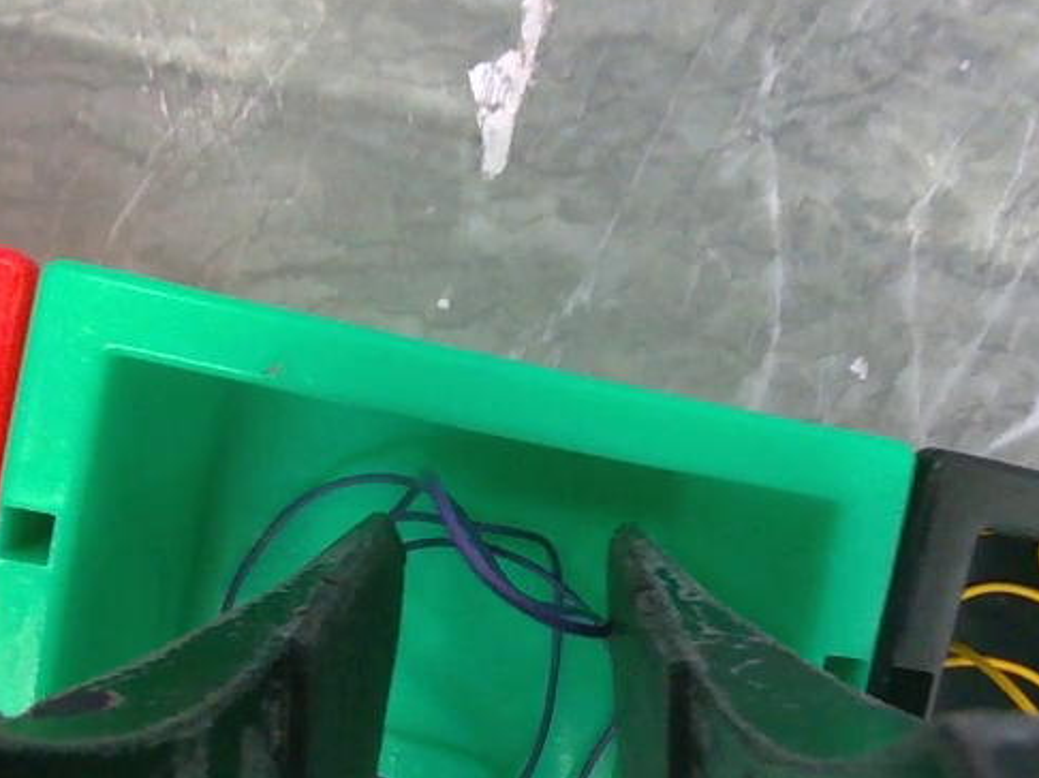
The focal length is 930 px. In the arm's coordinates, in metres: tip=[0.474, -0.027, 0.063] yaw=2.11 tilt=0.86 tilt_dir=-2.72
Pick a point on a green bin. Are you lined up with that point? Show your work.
Green bin: pixel (131, 366)
Going straight down, the gripper lands at: (481, 498)
Error right in the picture: about -0.051 m
Error up in the picture: about 0.025 m
Picture right, in the arm's axes = (cos(yaw), sin(yaw)) = (cos(2.11), sin(2.11)) = (-0.513, 0.858)
Picture up, in the arm's axes = (-sin(yaw), cos(yaw)) = (-0.858, -0.513)
Move = error right * picture right + error up * picture up = -0.051 * (-0.513, 0.858) + 0.025 * (-0.858, -0.513) = (0.005, -0.057) m
New position = tip + move = (0.474, -0.027) + (0.005, -0.057) = (0.479, -0.084) m
Distance to move = sqrt(0.005^2 + (-0.057)^2) = 0.057 m
Lined up (within 0.02 m)? 0.057 >= 0.02, so no
